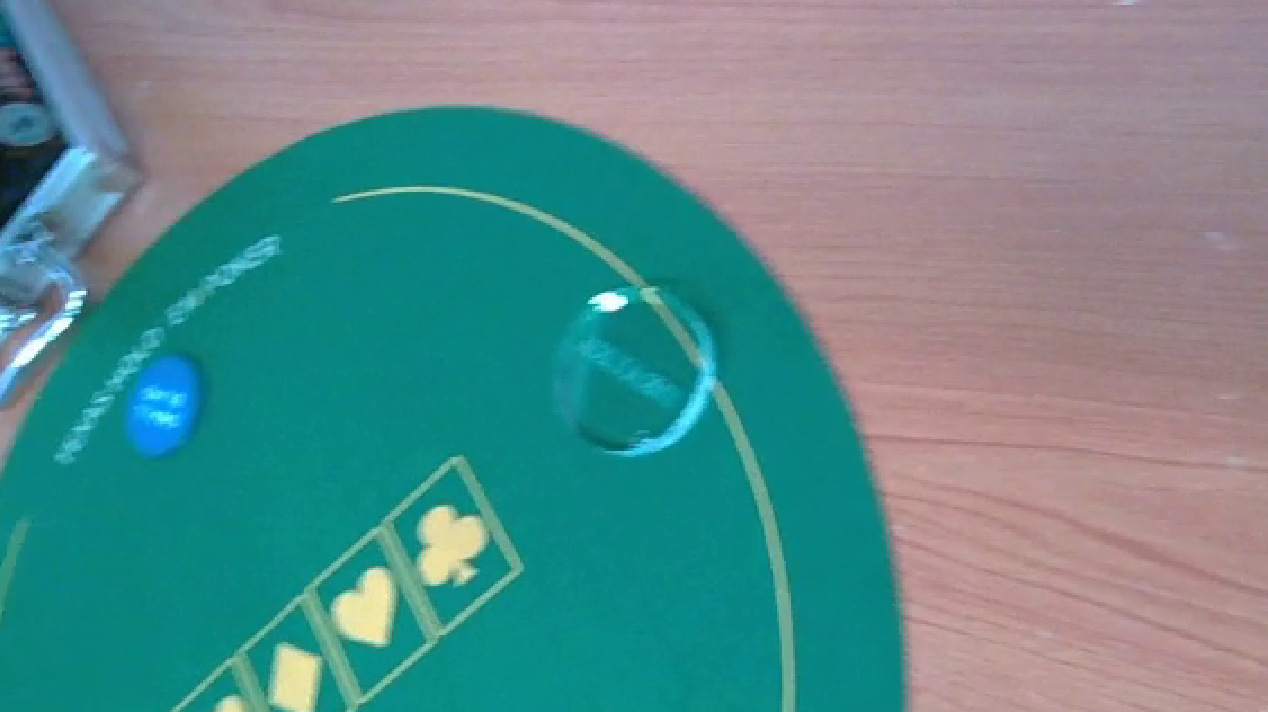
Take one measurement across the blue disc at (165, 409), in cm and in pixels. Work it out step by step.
Actual size ≈ 4.7 cm
Edges: (165, 357), (165, 454)
Size in the image = 454 − 357 = 97 px
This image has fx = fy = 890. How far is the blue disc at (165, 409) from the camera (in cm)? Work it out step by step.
Distance from the camera = focal length × actual size ÷ size in the image = 890 × 4.7 ÷ 97 = 43.1 cm
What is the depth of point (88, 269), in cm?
45.9
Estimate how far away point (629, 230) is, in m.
0.329
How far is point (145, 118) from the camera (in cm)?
46.3
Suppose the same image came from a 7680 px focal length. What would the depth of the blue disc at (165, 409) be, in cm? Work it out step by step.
Distance from the camera = focal length × actual size ÷ size in the image = 7680 × 4.7 ÷ 97 = 372.1 cm
